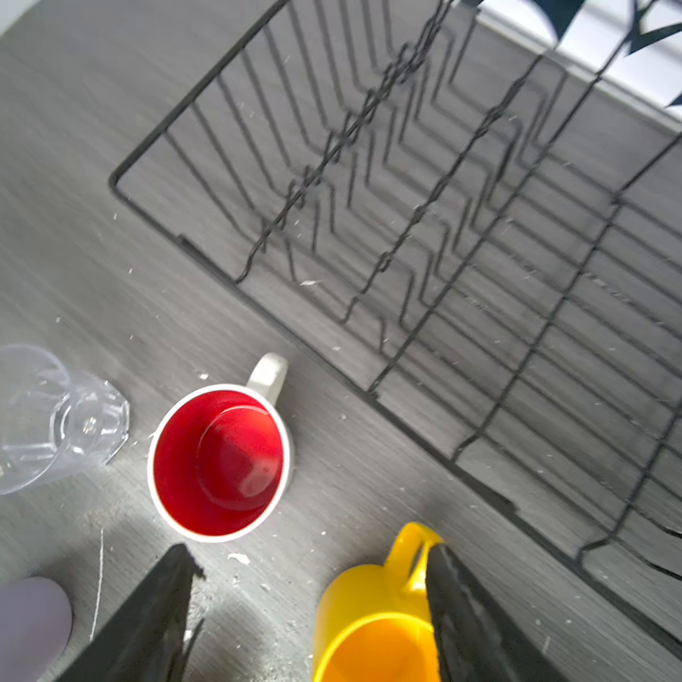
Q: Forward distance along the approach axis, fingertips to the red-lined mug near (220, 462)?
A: I'd say 16.6 cm.
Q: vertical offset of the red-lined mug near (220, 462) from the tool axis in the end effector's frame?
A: For the arm to point straight at the red-lined mug near (220, 462), its up/down shift in the gripper's frame is 12.4 cm down.
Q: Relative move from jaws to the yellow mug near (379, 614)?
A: Head 3.6 cm right, 11.1 cm down and 5.1 cm forward.
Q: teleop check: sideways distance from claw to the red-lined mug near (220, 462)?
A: That's 6.8 cm left.
